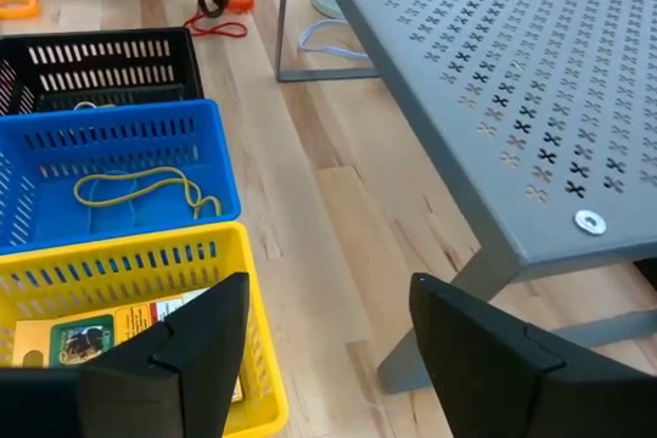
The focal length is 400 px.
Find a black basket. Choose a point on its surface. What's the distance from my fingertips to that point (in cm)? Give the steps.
Where the fingertips would meet: at (330, 286), depth ≈ 10.9 cm
Black basket: at (123, 67), depth ≈ 35.9 cm
Ahead = object depth − fingertip depth = 35.9 − 10.9 = 25.0 cm
Right of the fingertips ≈ -16.5 cm
Down from the fingertips ≈ -15.8 cm
Total distance = √(ahead² + right² + down²) = √(25.0² + (-16.5)² + (-15.8)²) = 33.9 cm
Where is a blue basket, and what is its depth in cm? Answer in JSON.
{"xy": [39, 150], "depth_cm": 28.0}
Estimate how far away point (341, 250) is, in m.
0.29
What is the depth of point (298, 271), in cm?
27.9
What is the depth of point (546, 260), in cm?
11.5
